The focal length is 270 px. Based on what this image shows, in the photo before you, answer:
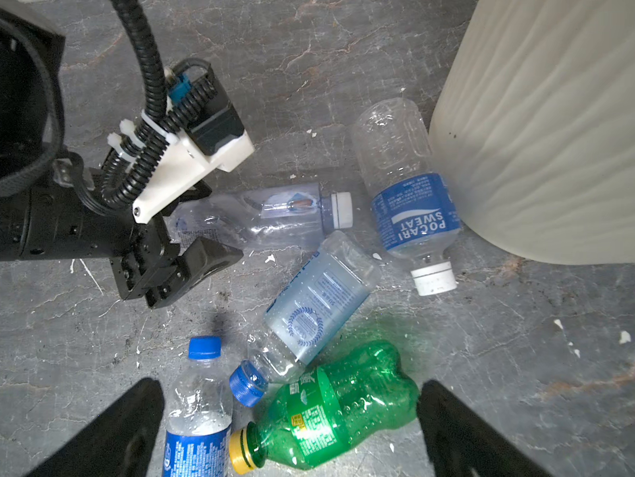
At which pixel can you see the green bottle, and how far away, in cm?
[337,408], 20.5 cm

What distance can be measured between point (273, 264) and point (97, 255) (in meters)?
0.157

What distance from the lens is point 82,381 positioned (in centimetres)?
27.9

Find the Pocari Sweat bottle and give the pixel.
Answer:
(408,194)

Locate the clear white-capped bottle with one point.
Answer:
(268, 215)

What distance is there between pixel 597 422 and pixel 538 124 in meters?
0.245

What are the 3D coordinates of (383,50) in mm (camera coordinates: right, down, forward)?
(74, -203, 318)

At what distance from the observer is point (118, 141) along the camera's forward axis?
142 millimetres

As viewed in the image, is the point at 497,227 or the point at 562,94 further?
the point at 497,227

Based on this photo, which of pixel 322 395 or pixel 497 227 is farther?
pixel 497 227

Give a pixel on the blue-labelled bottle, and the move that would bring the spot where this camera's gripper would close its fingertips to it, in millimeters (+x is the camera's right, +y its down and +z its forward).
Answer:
(198, 412), offset (-93, 91, 128)

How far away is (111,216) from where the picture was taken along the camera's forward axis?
0.162 m

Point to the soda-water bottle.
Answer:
[313, 305]

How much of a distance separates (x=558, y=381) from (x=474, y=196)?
165 millimetres

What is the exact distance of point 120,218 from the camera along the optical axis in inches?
6.57

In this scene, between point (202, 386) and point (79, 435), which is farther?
point (202, 386)

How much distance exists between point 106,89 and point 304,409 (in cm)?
45.1

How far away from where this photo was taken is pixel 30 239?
0.131m

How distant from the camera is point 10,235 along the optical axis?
0.405 ft

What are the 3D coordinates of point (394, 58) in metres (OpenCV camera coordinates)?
(0.086, -0.192, 0.316)

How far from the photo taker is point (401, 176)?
0.229 meters

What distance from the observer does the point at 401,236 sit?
225 mm
